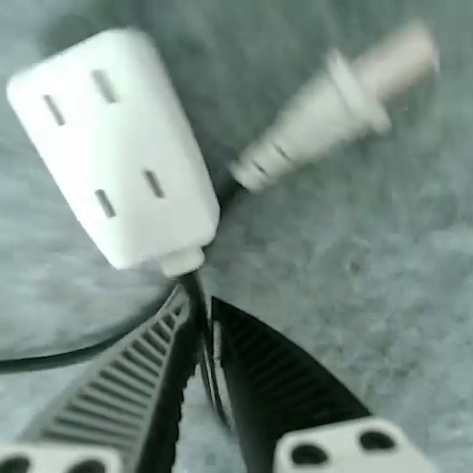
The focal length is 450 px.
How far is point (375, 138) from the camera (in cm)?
10.0
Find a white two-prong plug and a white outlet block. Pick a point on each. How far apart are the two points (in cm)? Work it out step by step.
White two-prong plug: at (329, 109), depth ~ 9.5 cm
White outlet block: at (117, 148), depth ~ 9.1 cm
Difference in the image plane ~ 4.5 cm
Depth difference = 9.5 - 9.1 = 0.4 cm
Distance = sqrt(difference in the image plane**2 + depth difference**2) = sqrt(4.5**2 + 0.4**2) = 4.5 cm
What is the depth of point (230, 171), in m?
0.10
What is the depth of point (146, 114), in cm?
8.9
